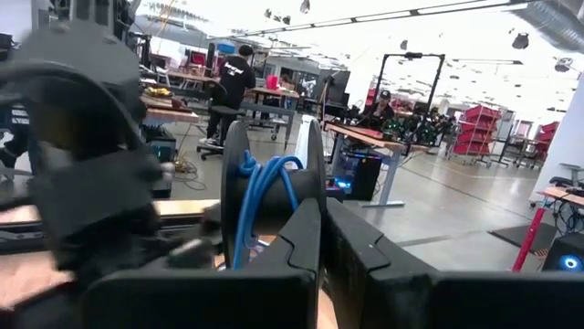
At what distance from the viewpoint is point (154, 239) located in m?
0.19

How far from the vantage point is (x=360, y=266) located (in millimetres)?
62

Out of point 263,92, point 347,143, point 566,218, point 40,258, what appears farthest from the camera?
point 263,92

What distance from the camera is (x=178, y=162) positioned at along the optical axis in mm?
3251

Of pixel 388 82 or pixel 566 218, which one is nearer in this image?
pixel 566 218

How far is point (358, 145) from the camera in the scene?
3.60m

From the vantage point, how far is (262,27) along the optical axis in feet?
17.31

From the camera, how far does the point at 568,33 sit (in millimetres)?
3985

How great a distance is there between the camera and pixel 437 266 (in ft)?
7.52

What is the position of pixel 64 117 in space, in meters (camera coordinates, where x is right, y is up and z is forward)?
(-0.137, 0.027, 0.176)

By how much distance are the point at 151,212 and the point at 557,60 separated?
6.72m

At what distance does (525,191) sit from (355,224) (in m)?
6.34

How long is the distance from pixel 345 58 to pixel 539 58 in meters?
3.26

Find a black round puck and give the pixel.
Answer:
(272, 188)

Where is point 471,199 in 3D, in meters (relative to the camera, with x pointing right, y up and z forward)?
(2.582, -0.545, 4.172)

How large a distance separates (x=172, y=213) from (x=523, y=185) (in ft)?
20.64

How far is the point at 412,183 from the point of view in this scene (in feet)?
14.86

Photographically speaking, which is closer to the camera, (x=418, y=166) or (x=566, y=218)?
(x=566, y=218)
